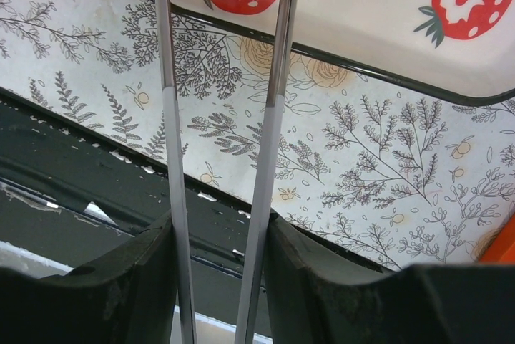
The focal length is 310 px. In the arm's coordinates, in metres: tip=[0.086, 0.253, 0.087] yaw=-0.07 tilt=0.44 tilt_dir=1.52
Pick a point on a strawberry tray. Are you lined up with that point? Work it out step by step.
Strawberry tray: pixel (440, 46)
Spot straight below the gripper: (224, 151)
Error right in the image ~ 0.135 m
Error up in the image ~ 0.070 m
Image right, in the arm's axes = (cos(yaw), sin(yaw)) = (cos(-0.07), sin(-0.07)) = (0.998, -0.070)
Image up, in the arm's axes = (-sin(yaw), cos(yaw)) = (0.070, 0.998)
Move = error right * image right + error up * image up = 0.135 * (0.998, -0.070) + 0.070 * (0.070, 0.998) = (0.140, 0.060) m
Target = tip + move = (0.086, 0.253) + (0.140, 0.060) = (0.226, 0.313) m
Length of the move = sqrt(0.140**2 + 0.060**2) = 0.152 m
Lined up (within 0.02 m)? 0.152 >= 0.02, so no
